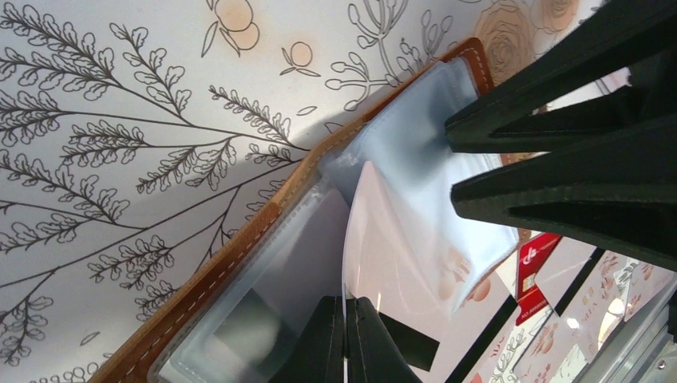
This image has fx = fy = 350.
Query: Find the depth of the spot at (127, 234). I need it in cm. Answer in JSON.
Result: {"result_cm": 8.8}
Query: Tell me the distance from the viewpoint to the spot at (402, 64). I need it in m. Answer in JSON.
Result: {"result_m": 0.117}
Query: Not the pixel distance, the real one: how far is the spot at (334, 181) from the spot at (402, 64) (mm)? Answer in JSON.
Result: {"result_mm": 47}
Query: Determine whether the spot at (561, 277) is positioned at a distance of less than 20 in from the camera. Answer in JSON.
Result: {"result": true}
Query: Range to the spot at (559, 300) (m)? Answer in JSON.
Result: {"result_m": 0.214}
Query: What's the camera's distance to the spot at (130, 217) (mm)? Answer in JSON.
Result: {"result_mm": 88}
